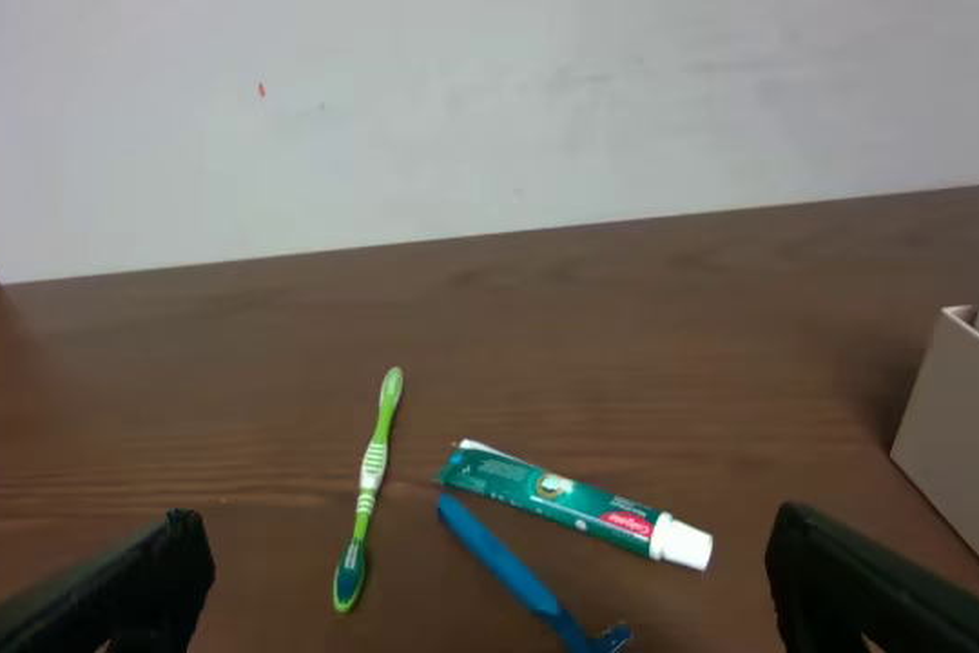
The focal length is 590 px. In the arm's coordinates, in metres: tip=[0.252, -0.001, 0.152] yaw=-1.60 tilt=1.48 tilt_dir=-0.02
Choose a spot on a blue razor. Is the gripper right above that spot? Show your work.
Blue razor: pixel (472, 532)
Where the gripper would land: below the picture
Error right in the picture ≈ -0.014 m
Error up in the picture ≈ 0.126 m
Picture right, in the arm's axes = (cos(yaw), sin(yaw)) = (cos(-1.60), sin(-1.60)) = (-0.029, -1.000)
Picture up, in the arm's axes = (-sin(yaw), cos(yaw)) = (1.000, -0.029)
Move = error right * picture right + error up * picture up = -0.014 * (-0.029, -1.000) + 0.126 * (1.000, -0.029) = (0.126, 0.010) m
Goal = tip + move = (0.252, -0.001) + (0.126, 0.010) = (0.378, 0.009) m
Length of the move = sqrt(0.126^2 + 0.010^2) = 0.126 m
Lined up (within 0.02 m)? 0.126 >= 0.02, so no
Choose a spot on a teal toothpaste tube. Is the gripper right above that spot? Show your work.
Teal toothpaste tube: pixel (483, 470)
Where the gripper would land: below the picture
Error right in the picture ≈ -0.008 m
Error up in the picture ≈ 0.167 m
Picture right, in the arm's axes = (cos(yaw), sin(yaw)) = (cos(-1.60), sin(-1.60)) = (-0.029, -1.000)
Picture up, in the arm's axes = (-sin(yaw), cos(yaw)) = (1.000, -0.029)
Move = error right * picture right + error up * picture up = -0.008 * (-0.029, -1.000) + 0.167 * (1.000, -0.029) = (0.167, 0.003) m
Goal = tip + move = (0.252, -0.001) + (0.167, 0.003) = (0.419, 0.002) m
Length of the move = sqrt(0.167^2 + 0.003^2) = 0.167 m
Lined up (within 0.02 m)? 0.167 >= 0.02, so no
